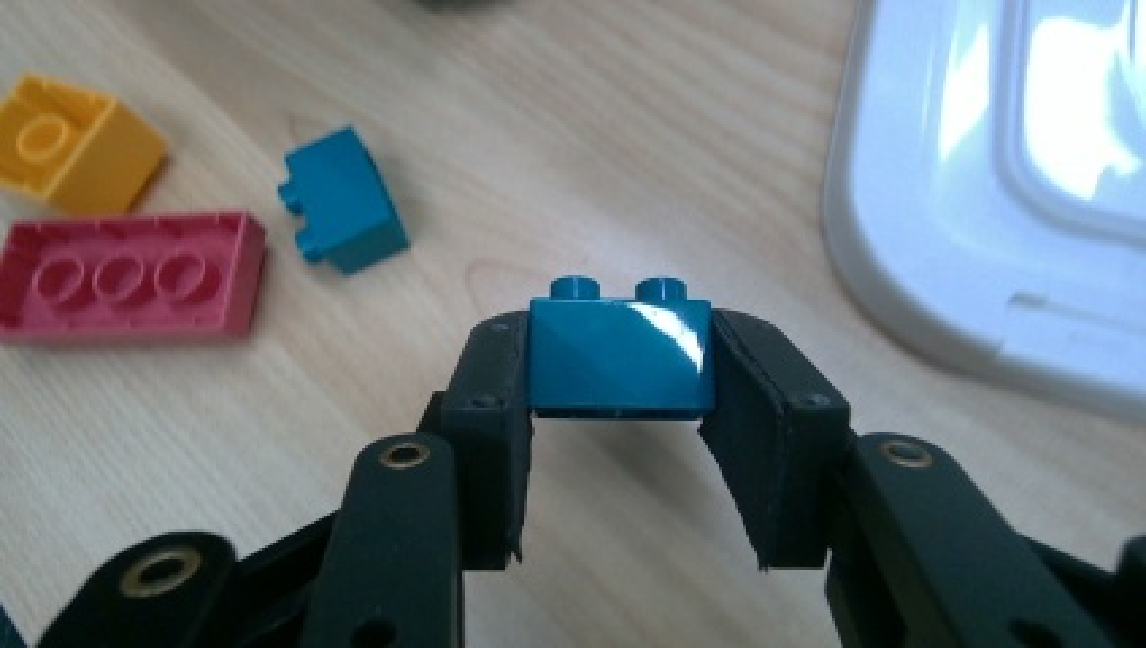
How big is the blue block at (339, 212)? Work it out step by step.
Real span ≈ 3.4 cm
Opposite edges: (309, 143), (363, 267)
Span in the image = √((363 − 309)² + (267 − 143)²) = 135 px
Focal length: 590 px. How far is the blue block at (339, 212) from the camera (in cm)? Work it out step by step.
Depth = focal length × real span / span in the image = 590 × 3.4 / 135 = 14.9 cm
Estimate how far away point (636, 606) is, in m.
0.120
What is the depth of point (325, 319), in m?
0.148
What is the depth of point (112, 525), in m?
0.134
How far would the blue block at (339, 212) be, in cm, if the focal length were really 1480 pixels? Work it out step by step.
Depth = focal length × real span / span in the image = 1480 × 3.4 / 135 = 37.3 cm
